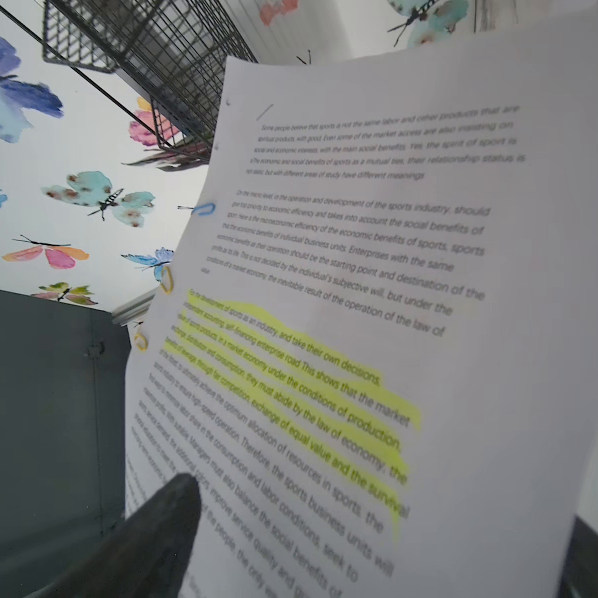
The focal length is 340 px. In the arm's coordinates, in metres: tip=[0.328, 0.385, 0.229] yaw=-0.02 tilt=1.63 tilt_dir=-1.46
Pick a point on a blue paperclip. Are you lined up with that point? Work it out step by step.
Blue paperclip: at (203, 209)
Going straight down, the gripper lands at: (345, 488)
Gap right in the picture ≈ -0.058 m
Gap up in the picture ≈ -0.130 m (as if seen from straight overhead; perspective puts the point's pixel above the landing spot)
Picture right, in the arm's axes = (cos(yaw), sin(yaw)) = (cos(-0.02), sin(-0.02)) = (1.000, -0.020)
Picture up, in the arm's axes = (-sin(yaw), cos(yaw)) = (0.020, 1.000)
Move = gap right · picture right + gap up · picture up = -0.058 · (1.000, -0.020) + (-0.130) · (0.020, 1.000) = (-0.061, -0.129) m
New position = tip + move = (0.328, 0.385) + (-0.061, -0.129) = (0.267, 0.256) m
Length of the move = √((-0.061)² + (-0.129)²) = 0.143 m
Lined up (within 0.02 m)? 0.143 ≥ 0.02, so no
